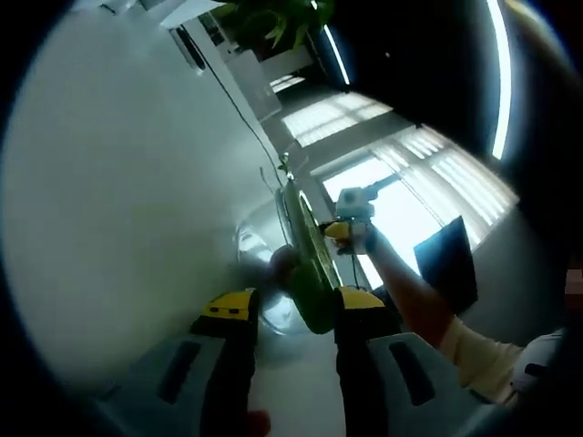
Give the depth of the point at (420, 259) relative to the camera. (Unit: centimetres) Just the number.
80

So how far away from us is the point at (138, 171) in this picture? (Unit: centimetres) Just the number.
9

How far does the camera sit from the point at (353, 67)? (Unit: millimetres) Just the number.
3289

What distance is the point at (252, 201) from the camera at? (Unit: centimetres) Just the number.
29

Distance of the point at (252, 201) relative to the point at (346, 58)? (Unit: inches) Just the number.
173

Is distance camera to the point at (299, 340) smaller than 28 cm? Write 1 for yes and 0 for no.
1

